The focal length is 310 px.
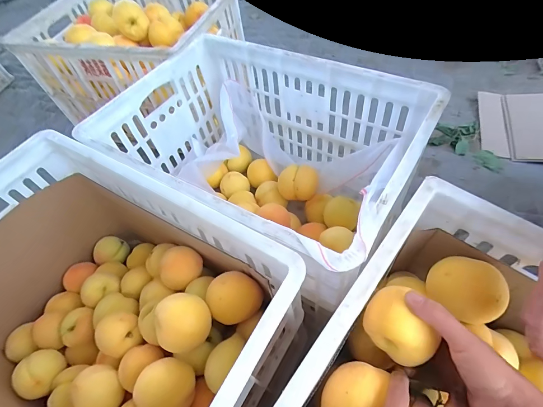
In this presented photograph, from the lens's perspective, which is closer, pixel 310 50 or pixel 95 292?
pixel 95 292

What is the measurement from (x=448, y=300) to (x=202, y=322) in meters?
0.296

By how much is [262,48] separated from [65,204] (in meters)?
0.469

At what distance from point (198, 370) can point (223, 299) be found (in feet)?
0.352

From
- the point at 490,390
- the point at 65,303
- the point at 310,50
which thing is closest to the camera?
the point at 490,390

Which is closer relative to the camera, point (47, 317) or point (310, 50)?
point (47, 317)

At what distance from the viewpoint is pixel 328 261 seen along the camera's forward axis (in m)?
0.322

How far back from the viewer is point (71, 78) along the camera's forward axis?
0.771 metres

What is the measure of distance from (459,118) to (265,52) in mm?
560

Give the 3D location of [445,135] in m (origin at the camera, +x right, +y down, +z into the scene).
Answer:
(0.449, -0.175, 0.804)

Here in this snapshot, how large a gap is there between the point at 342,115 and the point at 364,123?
4.6 centimetres

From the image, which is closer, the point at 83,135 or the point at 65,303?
the point at 83,135

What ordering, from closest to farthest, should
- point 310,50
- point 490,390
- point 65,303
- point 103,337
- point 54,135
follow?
point 490,390
point 103,337
point 54,135
point 65,303
point 310,50

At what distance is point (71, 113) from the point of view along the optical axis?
91.1 cm

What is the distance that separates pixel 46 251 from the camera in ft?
1.911

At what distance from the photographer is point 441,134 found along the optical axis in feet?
2.654

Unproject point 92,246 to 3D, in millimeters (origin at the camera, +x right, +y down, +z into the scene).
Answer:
(-380, 92, 660)

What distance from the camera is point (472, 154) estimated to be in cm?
76.2

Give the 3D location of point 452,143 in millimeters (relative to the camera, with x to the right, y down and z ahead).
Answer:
(452, -149, 780)

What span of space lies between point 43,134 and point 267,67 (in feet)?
1.343

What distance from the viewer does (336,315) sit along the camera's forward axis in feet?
0.958

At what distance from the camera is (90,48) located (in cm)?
68.0

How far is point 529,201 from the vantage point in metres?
0.675
